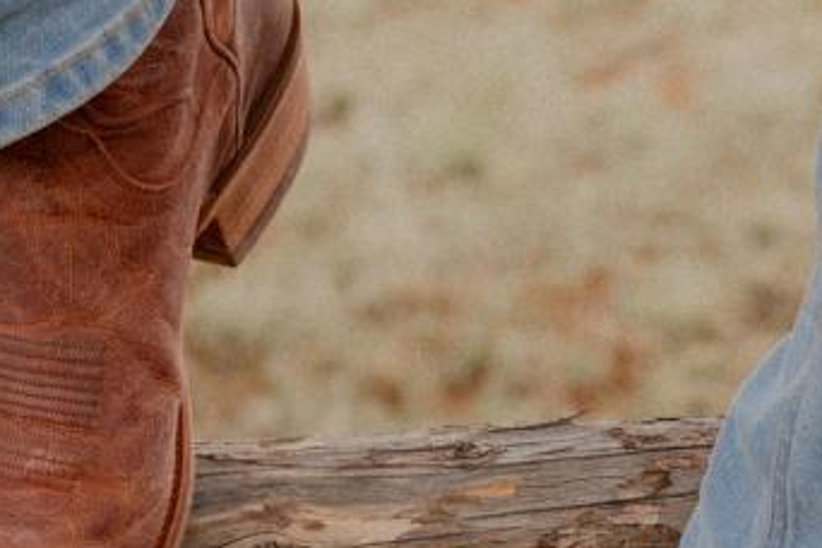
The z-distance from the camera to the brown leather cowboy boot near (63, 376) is 38.2 inches.
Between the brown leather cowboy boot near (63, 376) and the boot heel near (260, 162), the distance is 4.9 inches.
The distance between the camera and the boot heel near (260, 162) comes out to 41.5 inches.
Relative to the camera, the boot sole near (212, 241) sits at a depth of 41.8 inches.
